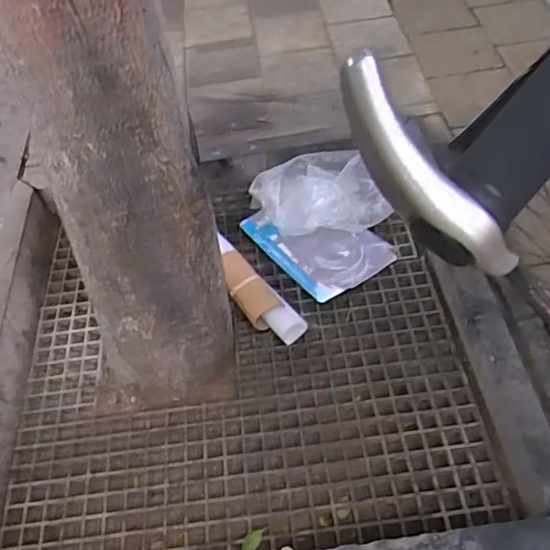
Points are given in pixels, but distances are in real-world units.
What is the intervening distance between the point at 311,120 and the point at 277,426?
0.91 meters

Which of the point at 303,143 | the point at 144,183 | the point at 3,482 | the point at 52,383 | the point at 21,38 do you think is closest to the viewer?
the point at 21,38

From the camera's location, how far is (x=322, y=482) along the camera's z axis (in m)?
1.09

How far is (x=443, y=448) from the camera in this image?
1.10 m

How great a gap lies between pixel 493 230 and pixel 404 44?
6.233 ft

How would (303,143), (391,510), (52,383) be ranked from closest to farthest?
1. (391,510)
2. (52,383)
3. (303,143)

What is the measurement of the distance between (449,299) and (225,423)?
55.4cm

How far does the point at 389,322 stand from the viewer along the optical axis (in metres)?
1.30

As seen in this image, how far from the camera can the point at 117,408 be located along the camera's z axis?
48.43 inches

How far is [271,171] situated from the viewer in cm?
150.7

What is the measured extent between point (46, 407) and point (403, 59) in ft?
4.78

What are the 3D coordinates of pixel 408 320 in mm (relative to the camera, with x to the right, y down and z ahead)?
(306, 104, 1298)

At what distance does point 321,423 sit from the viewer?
3.809ft

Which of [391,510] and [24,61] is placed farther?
[391,510]

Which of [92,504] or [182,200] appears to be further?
[92,504]

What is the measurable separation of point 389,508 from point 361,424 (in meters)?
0.17

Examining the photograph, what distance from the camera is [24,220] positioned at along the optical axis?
1.51m

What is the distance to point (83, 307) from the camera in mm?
1404

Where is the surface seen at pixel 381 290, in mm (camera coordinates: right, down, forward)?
(253, 37, 1347)

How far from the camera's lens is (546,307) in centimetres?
112.7

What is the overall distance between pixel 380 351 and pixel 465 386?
191mm

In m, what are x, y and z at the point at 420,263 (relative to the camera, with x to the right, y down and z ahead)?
(0.352, -0.028, 1.377)

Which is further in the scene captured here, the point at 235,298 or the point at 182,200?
the point at 235,298
